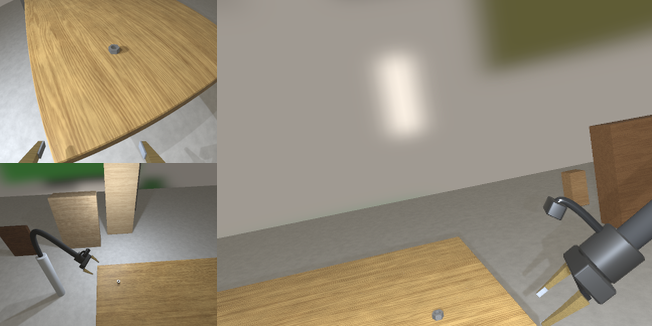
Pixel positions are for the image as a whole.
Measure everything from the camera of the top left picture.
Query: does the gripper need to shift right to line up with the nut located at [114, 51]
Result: yes
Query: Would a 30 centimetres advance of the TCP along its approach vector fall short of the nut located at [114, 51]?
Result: no
